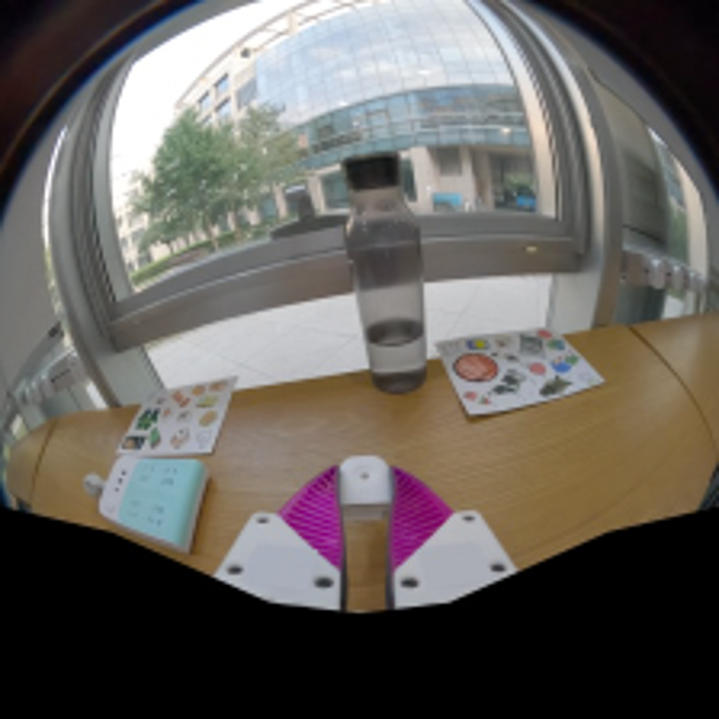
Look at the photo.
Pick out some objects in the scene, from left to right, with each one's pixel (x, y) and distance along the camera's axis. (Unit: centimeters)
- turquoise power strip: [158, 502], 19.0 cm
- sticker sheet: [187, 418], 33.8 cm
- clear water bottle: [383, 232], 22.9 cm
- sticker sheet: [492, 373], 31.7 cm

